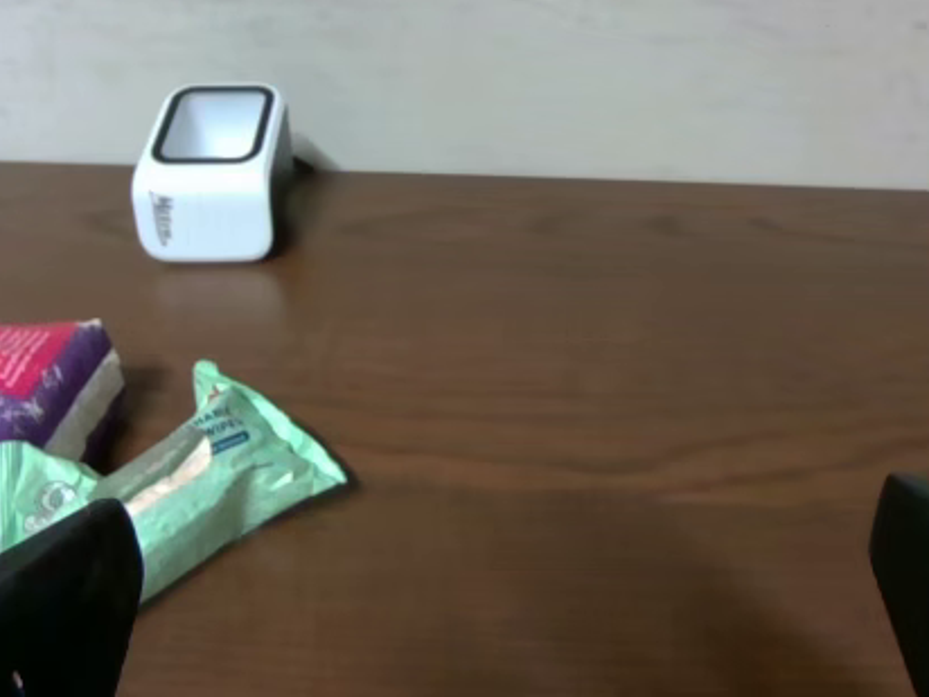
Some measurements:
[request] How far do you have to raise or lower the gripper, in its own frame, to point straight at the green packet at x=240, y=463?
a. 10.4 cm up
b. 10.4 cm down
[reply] b
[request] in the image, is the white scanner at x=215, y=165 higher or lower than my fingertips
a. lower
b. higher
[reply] b
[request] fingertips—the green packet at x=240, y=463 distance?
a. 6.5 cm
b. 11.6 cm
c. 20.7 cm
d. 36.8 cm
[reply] c
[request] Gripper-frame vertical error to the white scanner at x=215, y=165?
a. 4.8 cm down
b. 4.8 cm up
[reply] a
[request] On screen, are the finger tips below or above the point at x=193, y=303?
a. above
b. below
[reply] b
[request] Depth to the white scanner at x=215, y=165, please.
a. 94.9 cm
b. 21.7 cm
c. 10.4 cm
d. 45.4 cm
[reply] d
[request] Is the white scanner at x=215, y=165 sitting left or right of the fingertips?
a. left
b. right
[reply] a
